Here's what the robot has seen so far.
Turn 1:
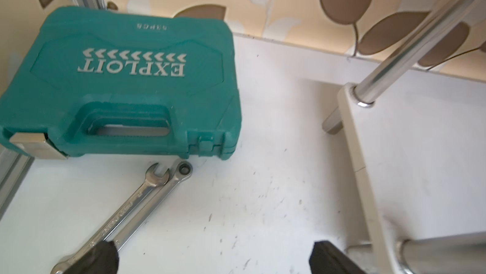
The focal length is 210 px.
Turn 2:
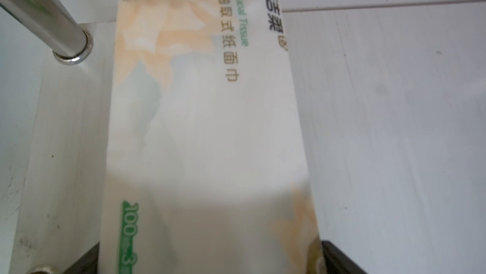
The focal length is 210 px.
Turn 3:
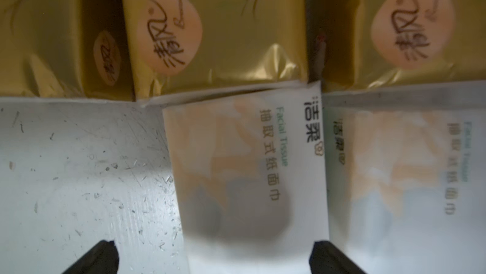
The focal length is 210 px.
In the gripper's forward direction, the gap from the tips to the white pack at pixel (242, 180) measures 3 cm.
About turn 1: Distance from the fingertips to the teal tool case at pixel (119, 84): 19 cm.
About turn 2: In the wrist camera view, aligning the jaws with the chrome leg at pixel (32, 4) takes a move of 11 cm left and 10 cm up.
